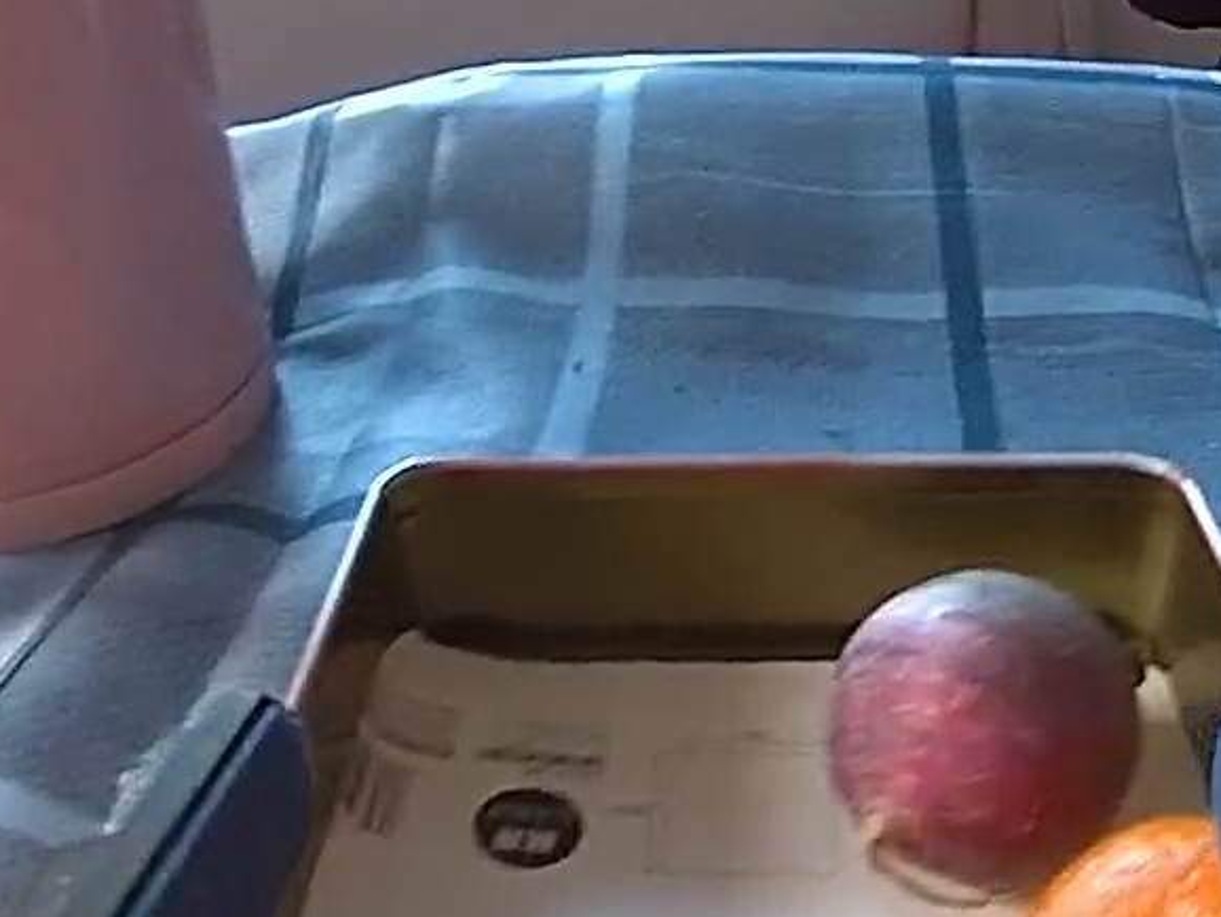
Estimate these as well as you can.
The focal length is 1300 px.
Vertical direction in the photo, the metal tin near column 774, row 489 to the reddish round fruit near column 985, row 732: down.
The reddish round fruit near column 985, row 732, when compared with the metal tin near column 774, row 489 in the photo, sits on the right.
